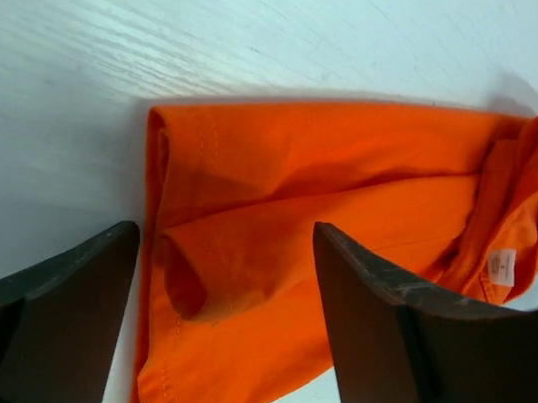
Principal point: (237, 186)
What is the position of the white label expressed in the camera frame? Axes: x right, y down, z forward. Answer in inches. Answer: 7.1, 2.1, 10.6
